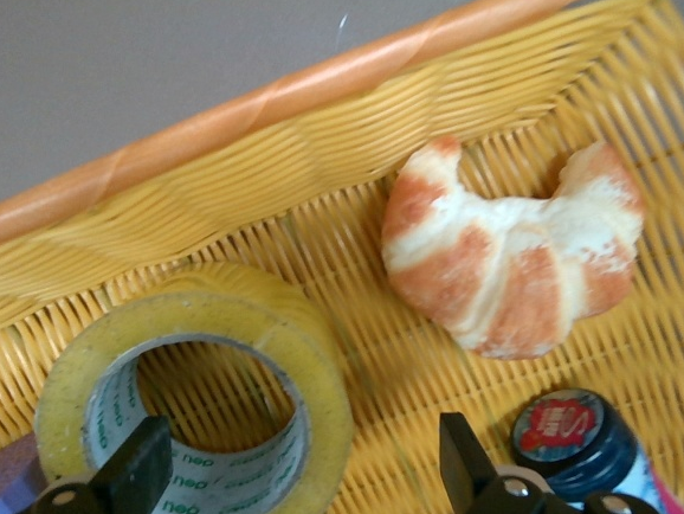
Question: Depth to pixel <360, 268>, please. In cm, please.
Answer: Approx. 20.6 centimetres

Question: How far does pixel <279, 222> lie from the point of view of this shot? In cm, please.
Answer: Approx. 20.1 centimetres

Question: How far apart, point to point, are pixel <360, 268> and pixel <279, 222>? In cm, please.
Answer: Approx. 4.1 centimetres

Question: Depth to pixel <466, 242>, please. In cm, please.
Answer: Approx. 16.3 centimetres

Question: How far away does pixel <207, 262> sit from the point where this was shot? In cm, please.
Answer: Approx. 20.2 centimetres

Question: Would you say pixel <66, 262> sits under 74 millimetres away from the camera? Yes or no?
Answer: No

